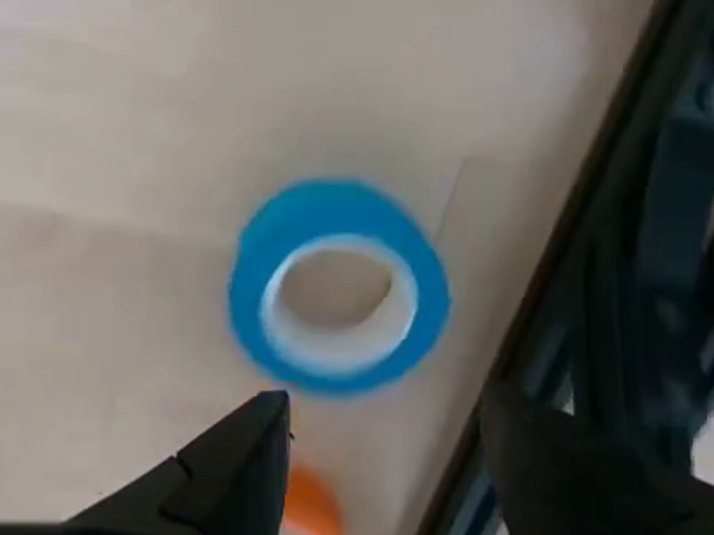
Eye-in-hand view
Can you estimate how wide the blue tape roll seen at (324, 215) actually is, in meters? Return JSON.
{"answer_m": 0.067}
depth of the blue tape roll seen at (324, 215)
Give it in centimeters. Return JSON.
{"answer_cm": 15.7}
